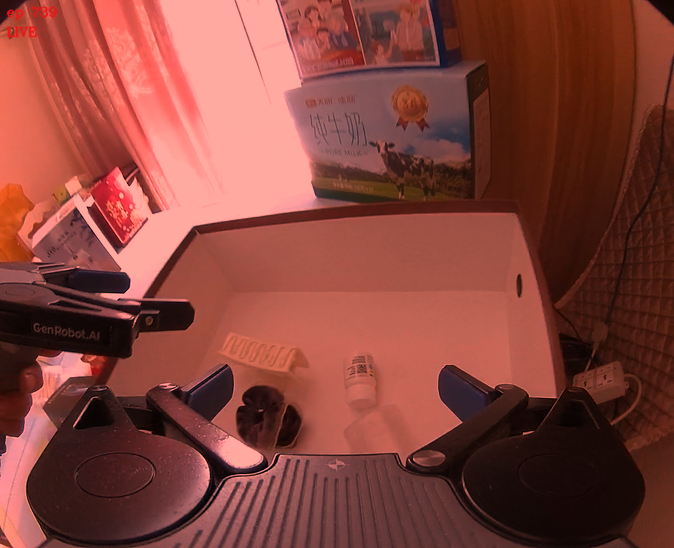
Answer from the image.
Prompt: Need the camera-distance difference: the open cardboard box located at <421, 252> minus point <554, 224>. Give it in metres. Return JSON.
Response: {"result_m": -0.286}

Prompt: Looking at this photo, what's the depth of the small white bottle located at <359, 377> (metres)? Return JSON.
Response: {"result_m": 0.269}

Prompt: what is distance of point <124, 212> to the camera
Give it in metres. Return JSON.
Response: {"result_m": 0.628}

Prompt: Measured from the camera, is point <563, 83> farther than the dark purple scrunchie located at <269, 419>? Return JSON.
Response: {"result": true}

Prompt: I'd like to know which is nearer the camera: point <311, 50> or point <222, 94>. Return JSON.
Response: {"result": "point <311, 50>"}

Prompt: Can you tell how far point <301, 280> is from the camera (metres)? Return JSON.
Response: {"result_m": 0.372}

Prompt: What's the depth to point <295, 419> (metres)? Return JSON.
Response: {"result_m": 0.260}

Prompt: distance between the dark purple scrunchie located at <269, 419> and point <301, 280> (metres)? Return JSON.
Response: {"result_m": 0.175}

